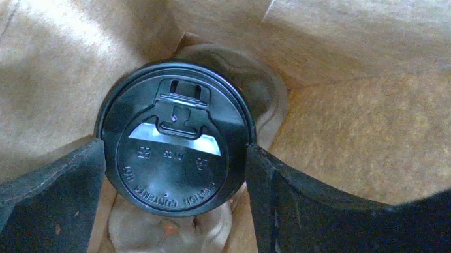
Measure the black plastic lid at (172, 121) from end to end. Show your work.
Real size ≈ 8.2 cm
Edge pixels: (158, 62), (196, 214)
Apparent size = √((196 − 158)² + (214 − 62)²) = 157 px
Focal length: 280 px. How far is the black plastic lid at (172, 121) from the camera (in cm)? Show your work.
Depth = focal length × real size ÷ apparent size = 280 × 8.2 ÷ 157 = 14.6 cm
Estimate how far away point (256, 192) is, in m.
0.12
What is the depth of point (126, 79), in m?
0.14
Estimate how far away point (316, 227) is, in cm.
6.4
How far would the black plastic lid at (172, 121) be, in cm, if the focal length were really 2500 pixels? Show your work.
Depth = focal length × real size ÷ apparent size = 2500 × 8.2 ÷ 157 = 130.6 cm
